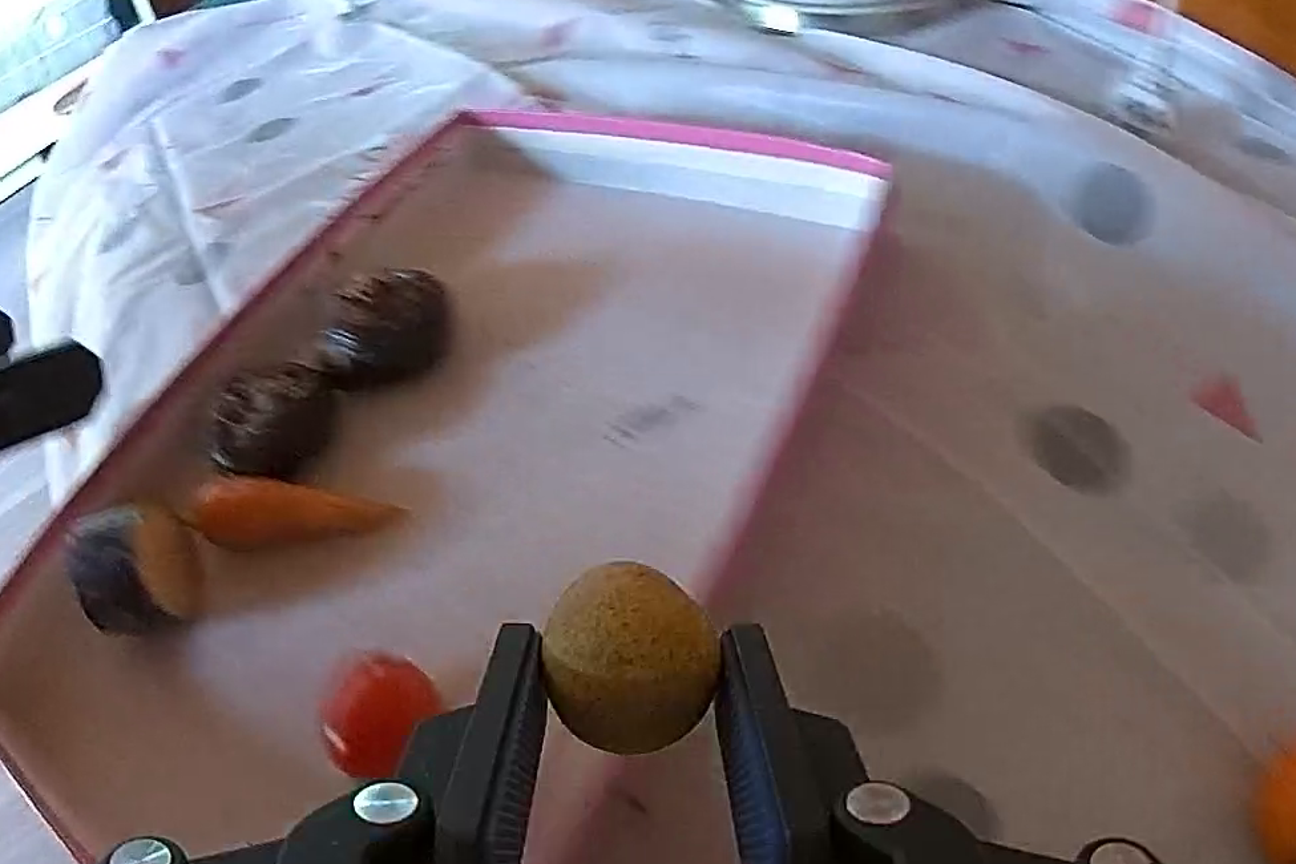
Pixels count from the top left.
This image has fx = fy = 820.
Q1. Would choosing the red tomato @ x=376, y=705 be an error if the request was for whichever of the red tomato @ x=376, y=705 and the speckled yellow fruit @ x=628, y=644 is further left in the image?
A1. No.

Q2. Suppose a straight sweep across the picture passes the speckled yellow fruit @ x=628, y=644 and then the red tomato @ x=376, y=705. Does it end on the right or left side?
A2. Left.

